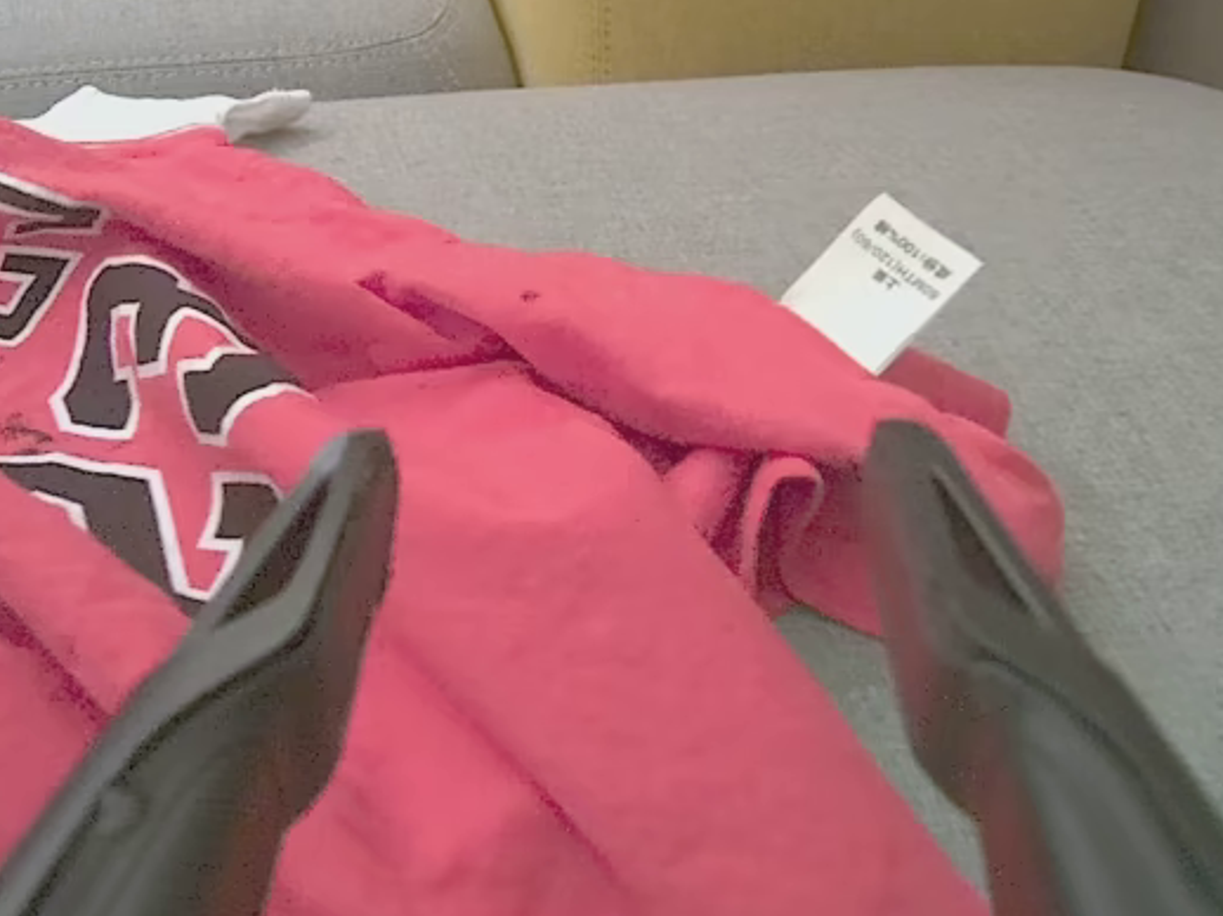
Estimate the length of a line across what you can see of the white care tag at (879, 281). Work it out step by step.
Physical size ~ 2.4 cm
Endpoints: (836, 242), (925, 323)
Size in the image = sqrt((925 - 836)**2 + (323 - 242)**2) = 120 px
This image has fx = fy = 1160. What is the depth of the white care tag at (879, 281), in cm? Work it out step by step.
Depth = focal length * physical size / size in the image = 1160 * 2.4 / 120 = 23.2 cm
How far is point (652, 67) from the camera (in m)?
0.56
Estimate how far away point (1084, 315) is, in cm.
29.5
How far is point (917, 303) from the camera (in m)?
0.23
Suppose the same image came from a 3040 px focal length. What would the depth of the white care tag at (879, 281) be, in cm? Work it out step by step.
Depth = focal length * physical size / size in the image = 3040 * 2.4 / 120 = 60.8 cm
